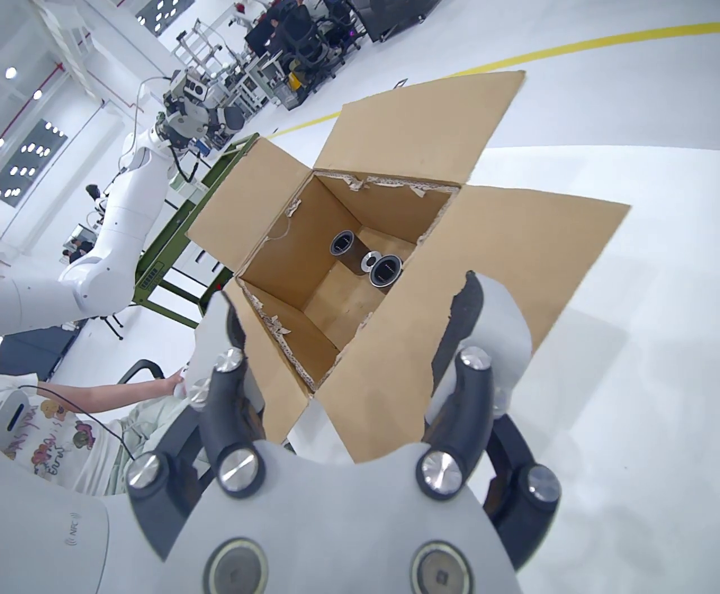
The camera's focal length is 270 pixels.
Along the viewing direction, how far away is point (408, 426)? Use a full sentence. Measured from the camera, point (408, 426) is 0.174m away.
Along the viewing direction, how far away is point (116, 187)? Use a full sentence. Measured from the camera, point (116, 187) is 0.523m away.
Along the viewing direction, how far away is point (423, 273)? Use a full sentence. Measured from the camera, point (423, 273) is 0.222m away.
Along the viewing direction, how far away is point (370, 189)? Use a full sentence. Measured from the camera, point (370, 189) is 0.365m away.
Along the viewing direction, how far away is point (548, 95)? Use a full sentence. Measured from the camera, point (548, 95) is 1.265m away.
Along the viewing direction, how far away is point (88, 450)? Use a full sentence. Measured from the camera, point (88, 450) is 0.657m away.
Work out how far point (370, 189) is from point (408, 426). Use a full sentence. The vector from point (370, 189) to point (408, 426) has a length of 0.295m.
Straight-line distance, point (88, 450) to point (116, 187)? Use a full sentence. As the crow flies, point (88, 450) to point (116, 187) is 0.696m.
